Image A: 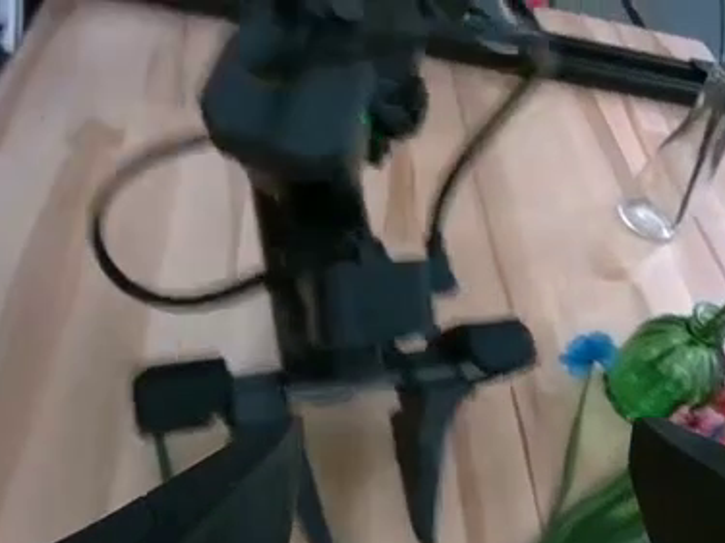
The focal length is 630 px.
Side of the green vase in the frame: right.
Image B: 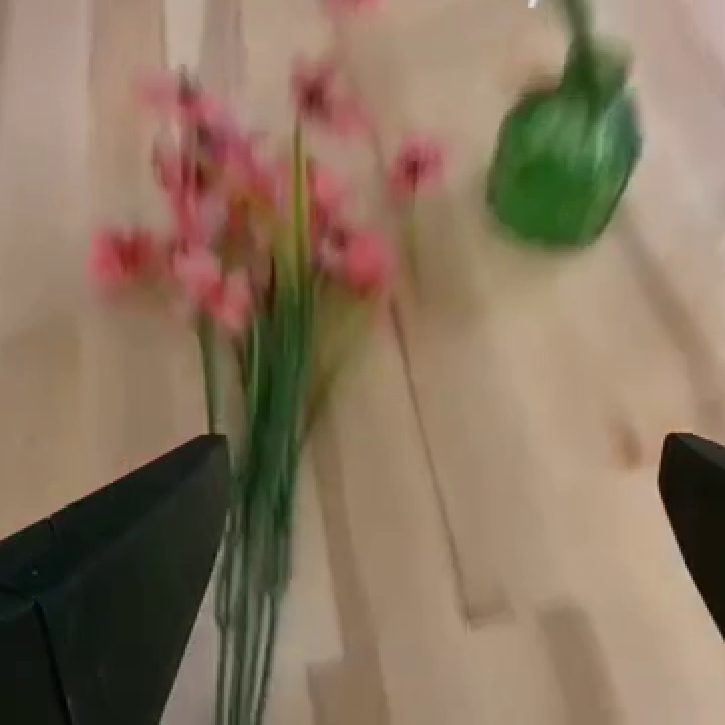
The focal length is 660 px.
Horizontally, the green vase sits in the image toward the right.
